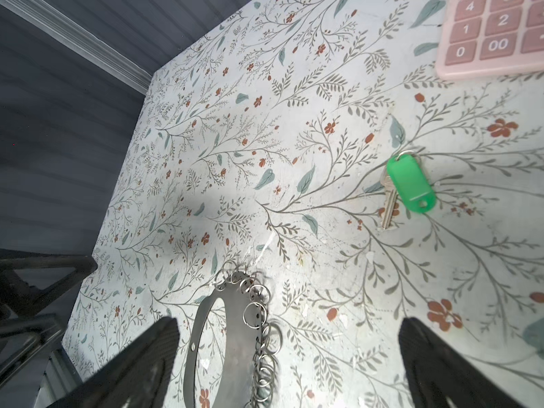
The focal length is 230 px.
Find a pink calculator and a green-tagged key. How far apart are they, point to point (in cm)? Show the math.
Pink calculator: pixel (501, 37), depth ≈ 16.0 cm
Green-tagged key: pixel (417, 196), depth ≈ 17.2 cm
Offset across the image ≈ 11.6 cm
Depth offset = 17.2 - 16.0 = 1.2 cm
Straight-line distance = √(offset across the image² + depth offset²) = √(11.6² + 1.2²) = 11.7 cm
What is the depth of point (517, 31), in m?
0.16
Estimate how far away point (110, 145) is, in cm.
67.4
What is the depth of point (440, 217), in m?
0.17
